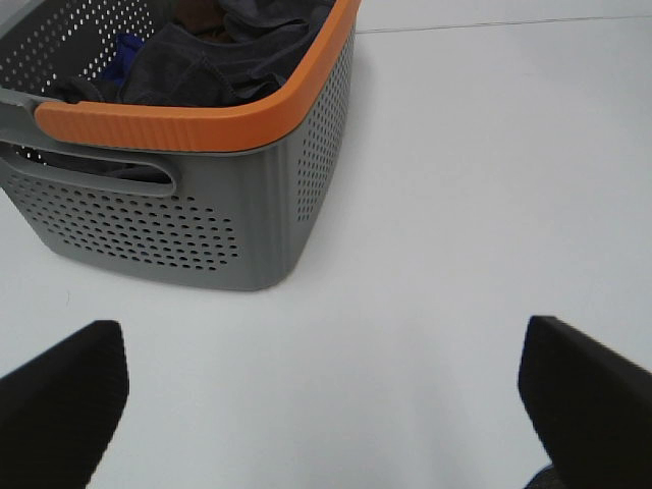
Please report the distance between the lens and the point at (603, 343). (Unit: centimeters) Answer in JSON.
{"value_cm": 39.1}

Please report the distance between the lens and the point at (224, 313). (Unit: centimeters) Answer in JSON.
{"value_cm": 40.7}

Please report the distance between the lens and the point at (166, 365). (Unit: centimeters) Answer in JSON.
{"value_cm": 37.8}

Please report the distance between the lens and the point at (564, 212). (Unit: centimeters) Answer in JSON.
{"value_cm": 48.1}

